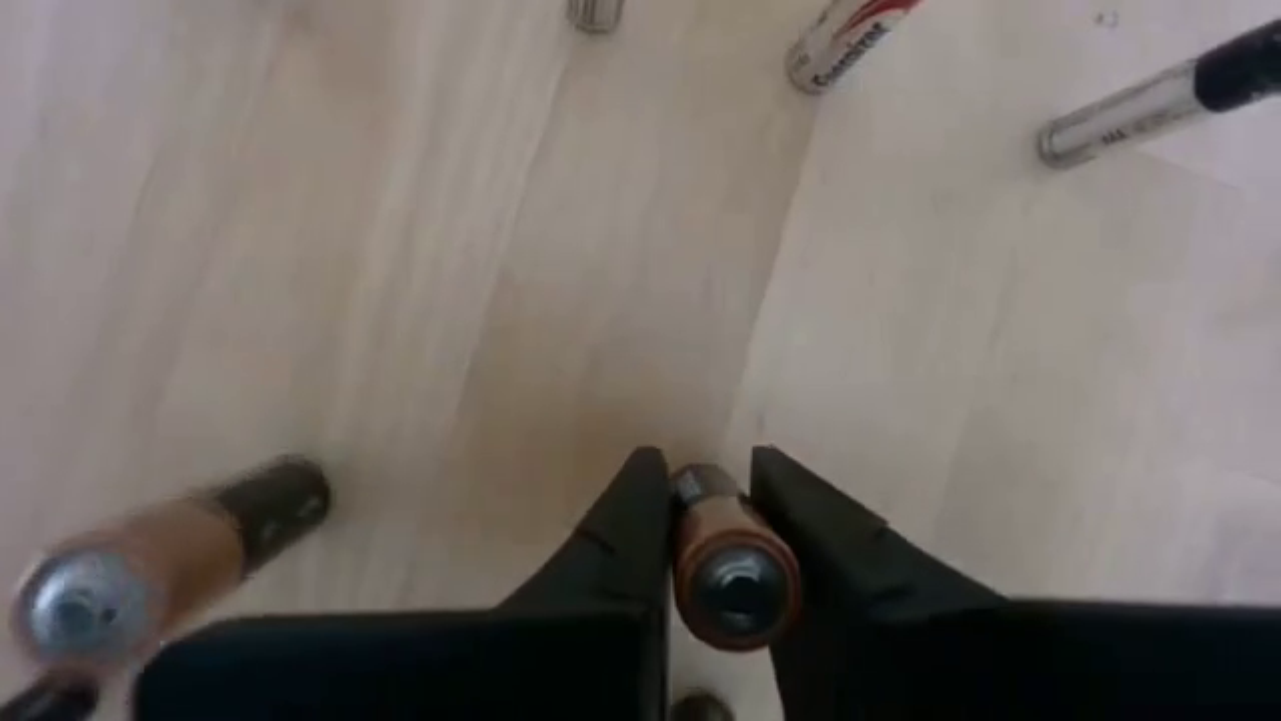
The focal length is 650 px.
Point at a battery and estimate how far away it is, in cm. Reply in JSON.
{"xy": [123, 581], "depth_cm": 5.7}
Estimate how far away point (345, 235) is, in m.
0.099
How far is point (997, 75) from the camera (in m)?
0.114
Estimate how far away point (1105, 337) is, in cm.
11.8
